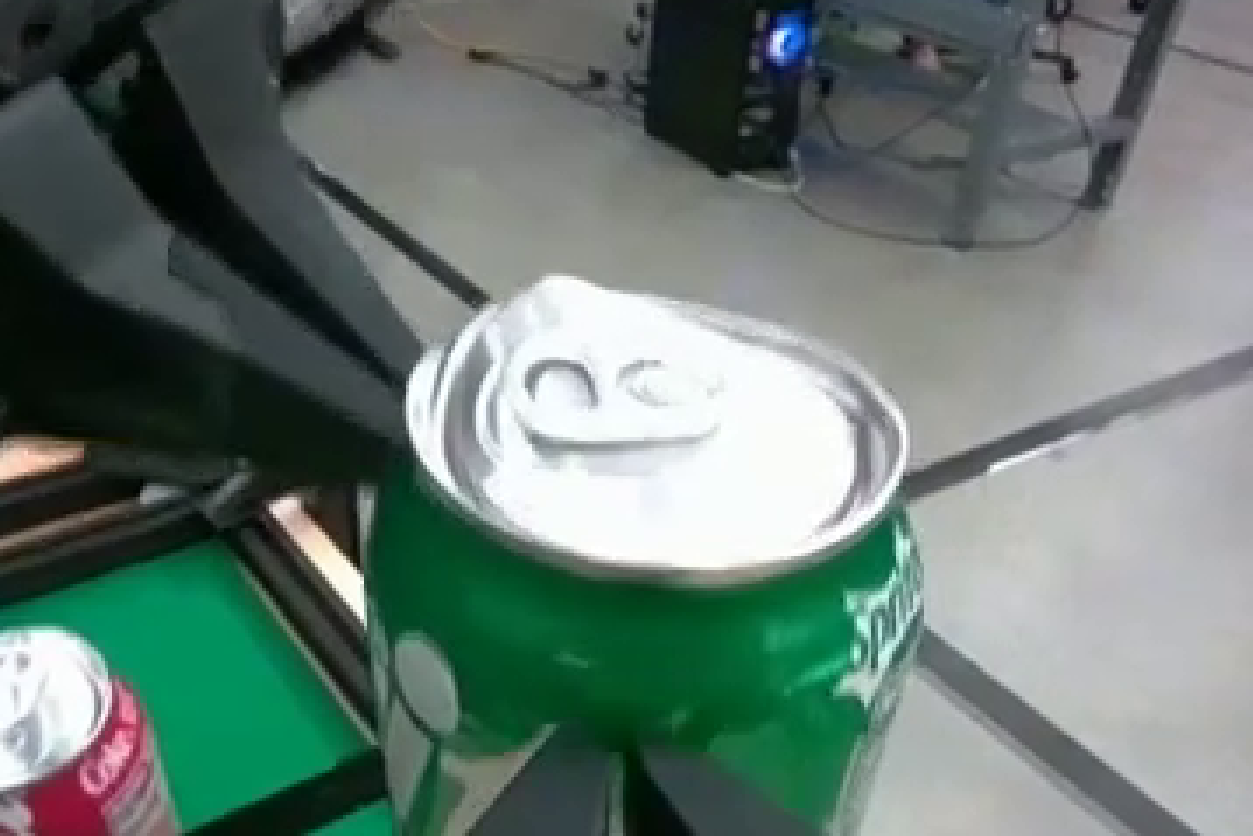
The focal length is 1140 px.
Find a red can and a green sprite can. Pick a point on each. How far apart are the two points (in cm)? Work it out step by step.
Red can: at (29, 778), depth ≈ 27.7 cm
Green sprite can: at (645, 561), depth ≈ 10.8 cm
Offset across the image ≈ 14.1 cm
Depth offset = 27.7 - 10.8 = 16.9 cm
Straight-line distance = sqrt(offset across the image^2 + depth offset^2) = sqrt(14.1^2 + 16.9^2) = 22.0 cm
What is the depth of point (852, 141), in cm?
342.9
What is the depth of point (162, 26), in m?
0.16
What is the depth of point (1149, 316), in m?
2.65
